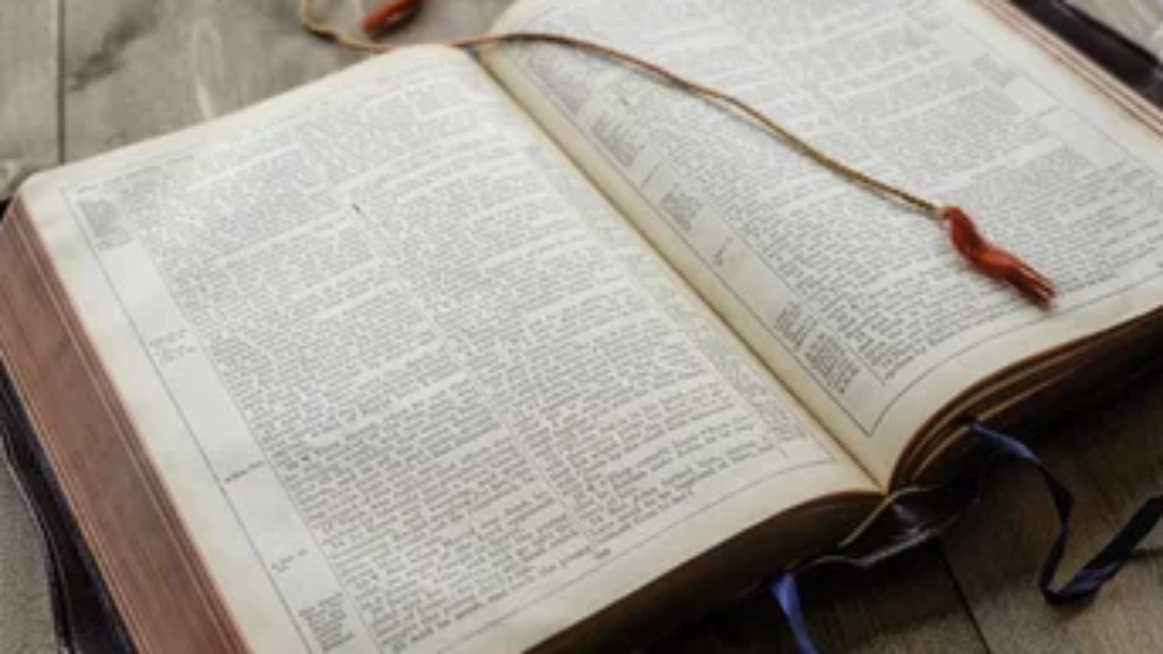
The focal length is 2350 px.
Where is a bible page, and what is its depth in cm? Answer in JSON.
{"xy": [415, 384], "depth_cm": 57.1}
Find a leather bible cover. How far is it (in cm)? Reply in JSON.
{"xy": [100, 635], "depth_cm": 53.3}
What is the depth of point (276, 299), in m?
0.594
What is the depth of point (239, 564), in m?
0.531
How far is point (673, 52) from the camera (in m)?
0.685
